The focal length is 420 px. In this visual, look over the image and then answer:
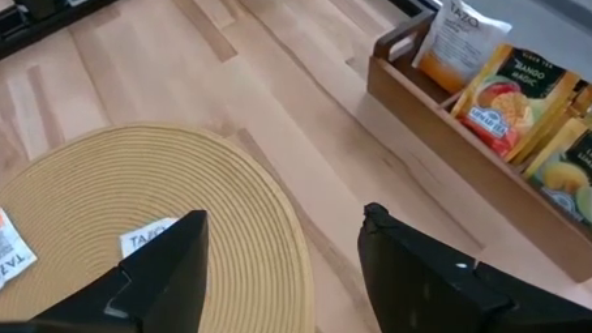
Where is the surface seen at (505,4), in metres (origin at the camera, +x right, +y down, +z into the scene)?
(0.775, -0.604, 1.652)

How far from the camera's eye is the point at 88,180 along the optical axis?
0.416 metres

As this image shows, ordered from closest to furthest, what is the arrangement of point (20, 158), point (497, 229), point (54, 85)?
point (497, 229)
point (20, 158)
point (54, 85)

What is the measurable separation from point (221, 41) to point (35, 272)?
31.9 cm

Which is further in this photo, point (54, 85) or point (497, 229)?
point (54, 85)

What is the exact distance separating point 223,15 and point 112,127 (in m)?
0.200

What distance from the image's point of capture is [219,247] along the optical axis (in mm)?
369

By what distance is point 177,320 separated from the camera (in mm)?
76

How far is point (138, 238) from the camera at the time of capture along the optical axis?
373 millimetres

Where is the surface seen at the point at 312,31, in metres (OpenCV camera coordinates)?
(0.018, -0.156, 0.494)

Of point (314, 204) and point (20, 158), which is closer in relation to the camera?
point (314, 204)

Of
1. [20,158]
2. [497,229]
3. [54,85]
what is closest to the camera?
[497,229]

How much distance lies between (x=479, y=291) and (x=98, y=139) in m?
0.450

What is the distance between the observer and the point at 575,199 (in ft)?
1.016

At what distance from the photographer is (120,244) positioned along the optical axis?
1.237 ft

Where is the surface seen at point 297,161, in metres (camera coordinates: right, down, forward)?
(0.001, -0.005, 0.410)

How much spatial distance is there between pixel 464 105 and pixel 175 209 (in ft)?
0.885

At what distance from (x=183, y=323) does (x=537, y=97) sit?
33.5cm

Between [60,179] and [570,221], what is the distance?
17.66 inches

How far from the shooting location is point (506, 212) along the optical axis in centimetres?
36.0

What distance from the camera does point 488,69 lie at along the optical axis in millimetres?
363

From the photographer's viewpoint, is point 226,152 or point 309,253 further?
point 226,152

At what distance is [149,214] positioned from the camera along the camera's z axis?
392mm
